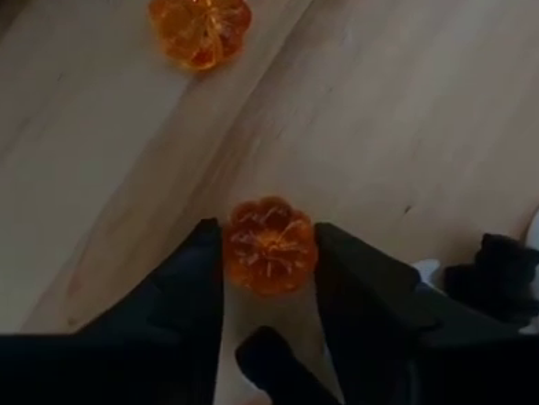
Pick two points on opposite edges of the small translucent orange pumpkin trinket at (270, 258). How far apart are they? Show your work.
Real span ≈ 2.1 cm
Opposite edges: (263, 198), (275, 295)
Span in pixels = √((275 − 263)² + (295 − 198)²) = 98 px
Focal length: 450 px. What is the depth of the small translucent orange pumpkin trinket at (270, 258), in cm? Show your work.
Depth = focal length × real span / span in pixels = 450 × 2.1 / 98 = 9.6 cm
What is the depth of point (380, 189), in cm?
10.3
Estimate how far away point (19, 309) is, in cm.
9.8
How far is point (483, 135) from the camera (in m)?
0.105
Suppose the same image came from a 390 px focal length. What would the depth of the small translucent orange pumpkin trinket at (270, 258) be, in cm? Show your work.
Depth = focal length × real span / span in pixels = 390 × 2.1 / 98 = 8.4 cm
